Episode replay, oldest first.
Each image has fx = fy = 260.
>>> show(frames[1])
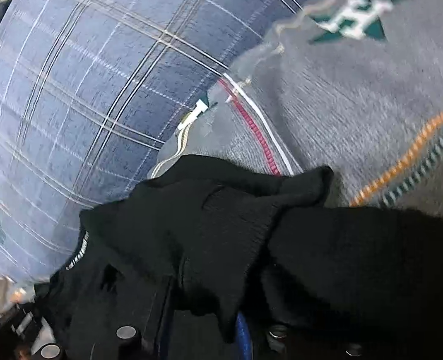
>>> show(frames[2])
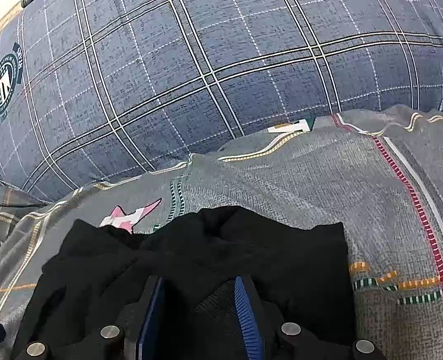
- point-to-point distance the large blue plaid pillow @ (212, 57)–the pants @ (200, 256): 11.5 in
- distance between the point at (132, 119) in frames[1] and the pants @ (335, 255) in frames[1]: 13.9 in
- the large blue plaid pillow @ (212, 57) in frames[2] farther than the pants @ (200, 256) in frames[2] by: 7.8 in
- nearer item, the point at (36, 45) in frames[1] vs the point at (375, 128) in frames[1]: The point at (375, 128) in frames[1]
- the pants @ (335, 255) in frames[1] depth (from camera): 3.3 in
